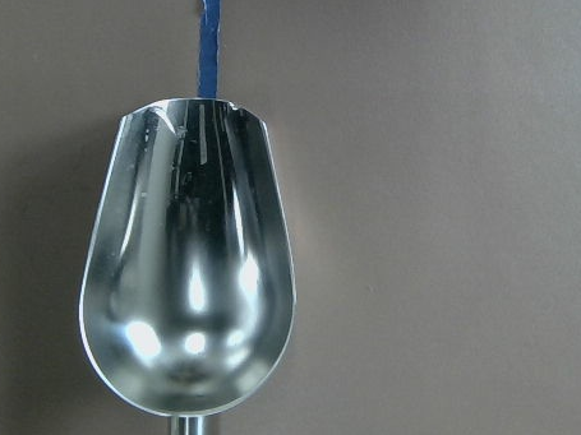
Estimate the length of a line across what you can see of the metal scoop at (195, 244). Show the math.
True size ~ 15.0 cm
Edge pixels: (171, 415), (216, 101)
Size in the image = sqrt((216 - 171)**2 + (415 - 101)**2) = 317 px
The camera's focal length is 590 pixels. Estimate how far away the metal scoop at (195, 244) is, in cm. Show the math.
Depth = focal length * true size / size in the image = 590 * 15.0 / 317 = 27.9 cm
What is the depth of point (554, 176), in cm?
31.2
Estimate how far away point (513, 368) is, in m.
0.313
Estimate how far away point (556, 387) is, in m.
0.314
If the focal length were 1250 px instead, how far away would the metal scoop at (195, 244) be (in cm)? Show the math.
Depth = focal length * true size / size in the image = 1250 * 15.0 / 317 = 59.1 cm
